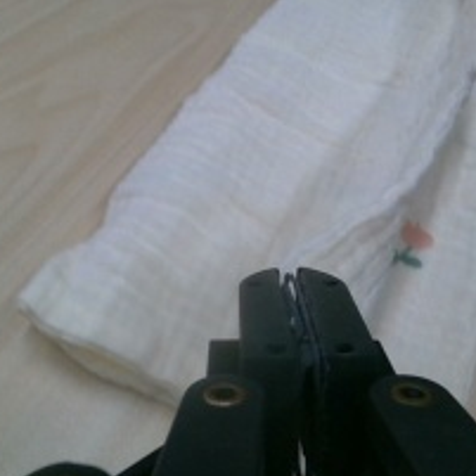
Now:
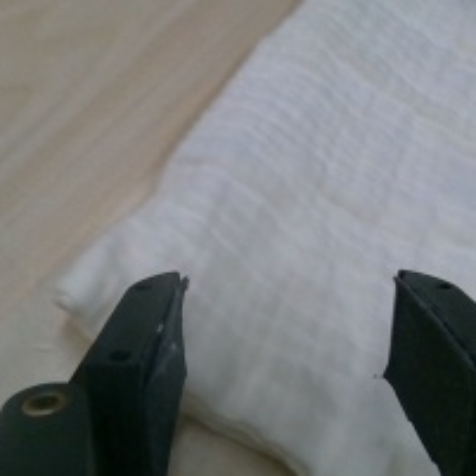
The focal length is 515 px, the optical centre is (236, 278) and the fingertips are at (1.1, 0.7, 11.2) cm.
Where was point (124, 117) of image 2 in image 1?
[110, 161]
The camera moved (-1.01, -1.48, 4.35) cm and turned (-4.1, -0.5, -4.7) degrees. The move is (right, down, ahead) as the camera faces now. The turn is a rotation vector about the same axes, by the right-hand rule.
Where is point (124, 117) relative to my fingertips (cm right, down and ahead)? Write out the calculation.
Match in image 1: (110, 161)
Lens distortion: small
Without the rotation = (110, 161) rotated by (4.1, 0.5, 4.7) degrees = (124, 112)
Shift in y = 112 - 117 = -5 px, too small to triangulate
Depth by eye: about 15.5 cm
Right of the camera = (x - centre x) * depth / focal length = (124 - 236) * 15.5 / 515 = -3.4 cm
Down from the camera = (y - centre y) * depth / focal length = (117 - 278) * 15.5 / 515 = -4.8 cm
Offset = (right, down, depth) - fingertips = (-3.4, -4.8, 15.5) - (1.1, 0.7, 11.2) = (-4.5, -5.5, 4.3) cm
Between the fingers? no
